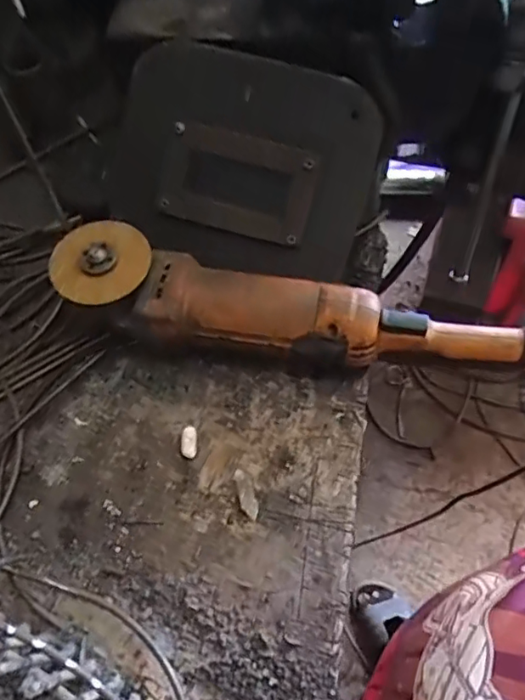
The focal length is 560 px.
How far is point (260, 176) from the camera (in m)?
0.458
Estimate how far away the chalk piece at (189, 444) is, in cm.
43.8
